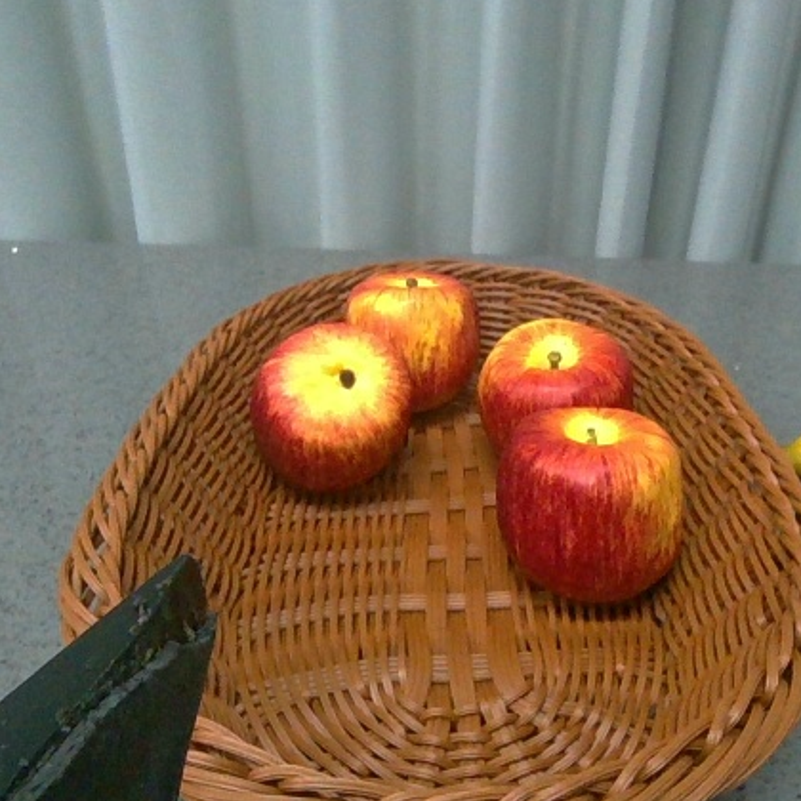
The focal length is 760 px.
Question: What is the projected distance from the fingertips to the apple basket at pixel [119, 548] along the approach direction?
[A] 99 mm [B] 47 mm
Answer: [A]

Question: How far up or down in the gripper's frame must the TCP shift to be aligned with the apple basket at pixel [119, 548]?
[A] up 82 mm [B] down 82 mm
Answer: [B]

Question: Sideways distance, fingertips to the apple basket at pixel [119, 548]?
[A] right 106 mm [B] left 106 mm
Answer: [B]

